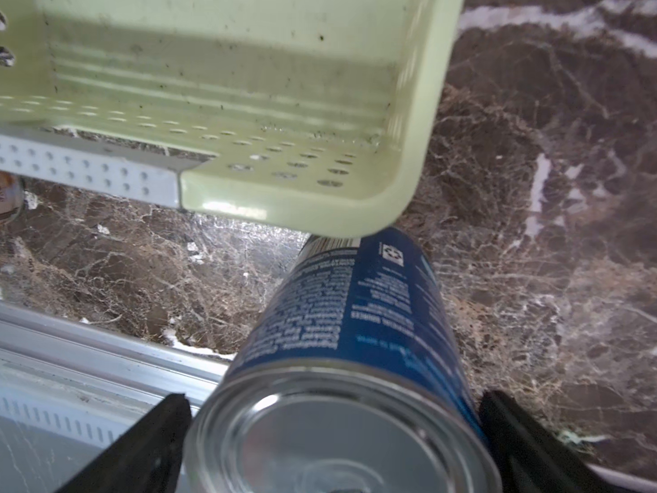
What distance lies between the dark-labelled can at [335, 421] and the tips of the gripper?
Estimated at 2.3 cm.
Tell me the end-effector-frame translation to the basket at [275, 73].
Move the gripper 2.9 cm left, 9.0 cm up and 10.6 cm forward.
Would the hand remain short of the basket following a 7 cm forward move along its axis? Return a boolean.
True
